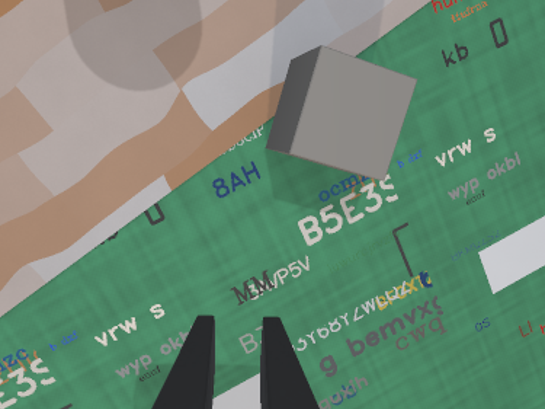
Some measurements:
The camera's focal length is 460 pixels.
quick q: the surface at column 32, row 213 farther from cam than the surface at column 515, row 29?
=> Nope.
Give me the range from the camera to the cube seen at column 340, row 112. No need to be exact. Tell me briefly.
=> The camera is 188 mm from the cube seen at column 340, row 112.
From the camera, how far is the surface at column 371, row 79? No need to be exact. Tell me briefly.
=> Approximately 189 mm.
